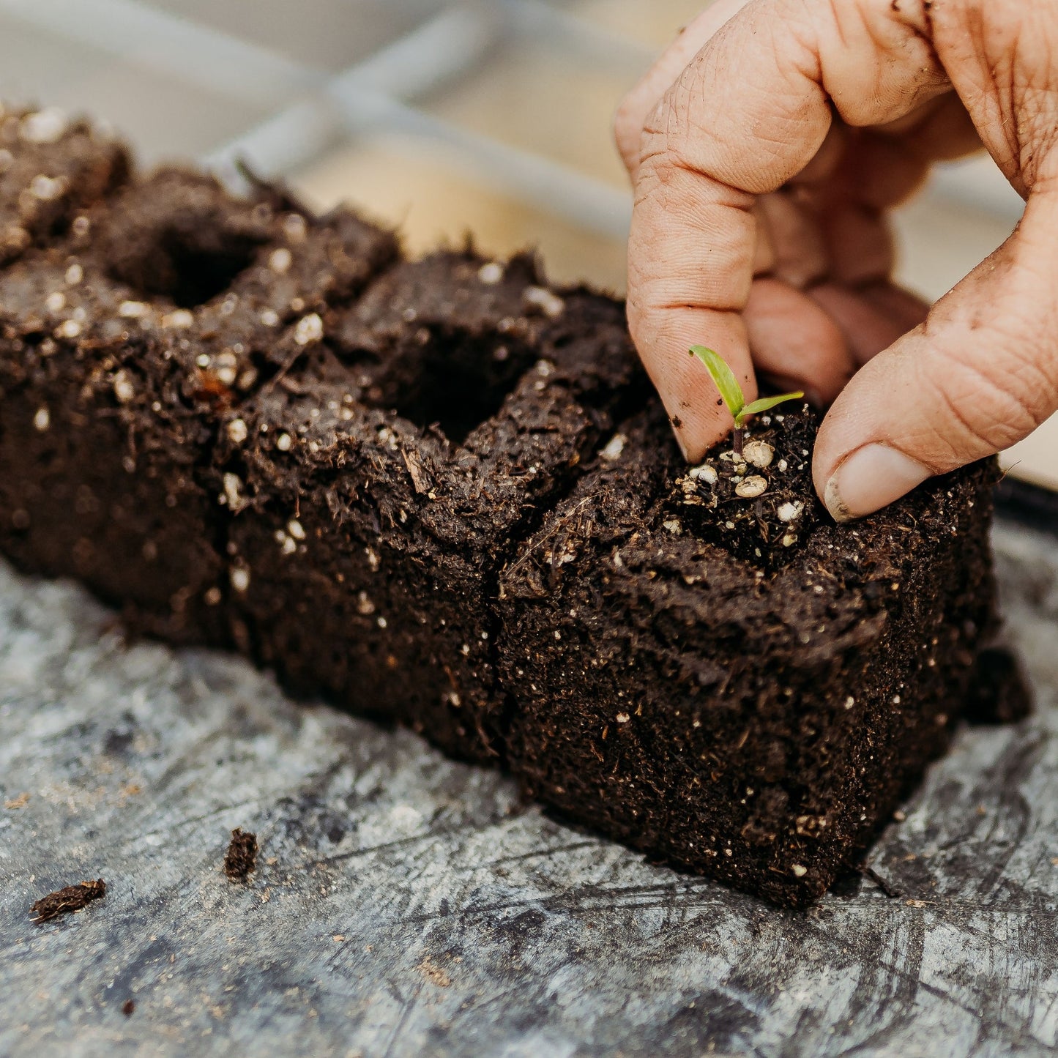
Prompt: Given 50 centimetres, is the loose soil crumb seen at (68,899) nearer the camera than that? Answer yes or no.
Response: Yes

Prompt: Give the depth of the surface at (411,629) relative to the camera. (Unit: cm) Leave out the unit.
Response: 23

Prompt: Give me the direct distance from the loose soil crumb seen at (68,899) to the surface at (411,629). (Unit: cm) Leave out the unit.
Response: 6

